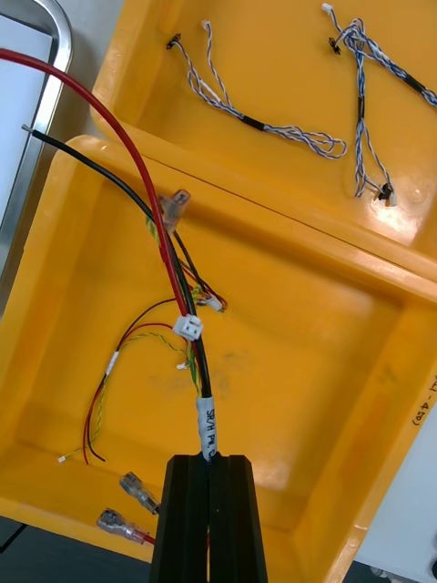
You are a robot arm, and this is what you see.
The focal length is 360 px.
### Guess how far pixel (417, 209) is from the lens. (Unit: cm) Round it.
33 centimetres

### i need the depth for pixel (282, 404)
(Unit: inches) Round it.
14 inches

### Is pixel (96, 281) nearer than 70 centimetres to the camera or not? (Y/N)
Y

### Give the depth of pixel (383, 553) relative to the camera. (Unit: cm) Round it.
39 centimetres

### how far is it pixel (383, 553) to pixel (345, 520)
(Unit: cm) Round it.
13 centimetres

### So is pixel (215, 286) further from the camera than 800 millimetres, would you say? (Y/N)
N

